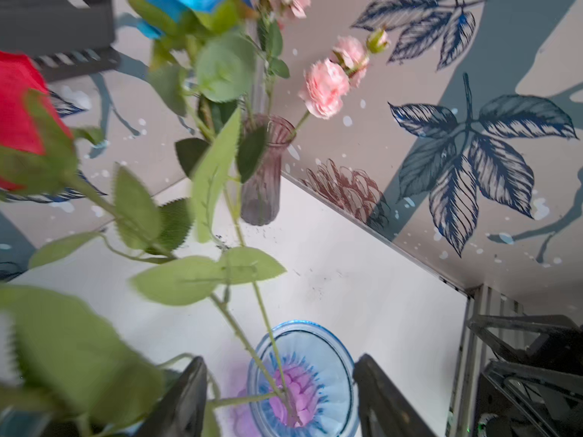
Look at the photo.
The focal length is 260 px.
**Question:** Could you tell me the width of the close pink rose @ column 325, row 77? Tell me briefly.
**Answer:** 5.6cm

